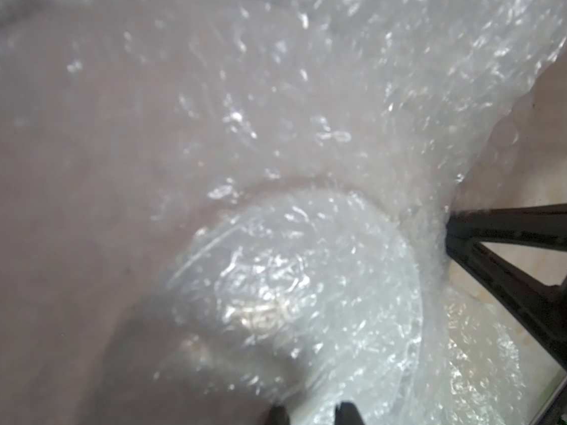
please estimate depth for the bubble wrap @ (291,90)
About 0.087 m.
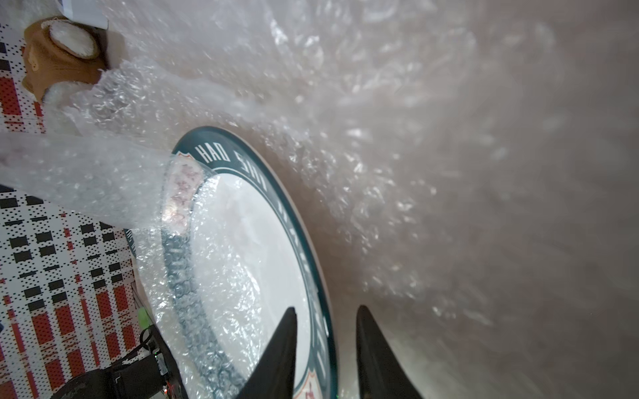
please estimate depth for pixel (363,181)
About 0.090 m.
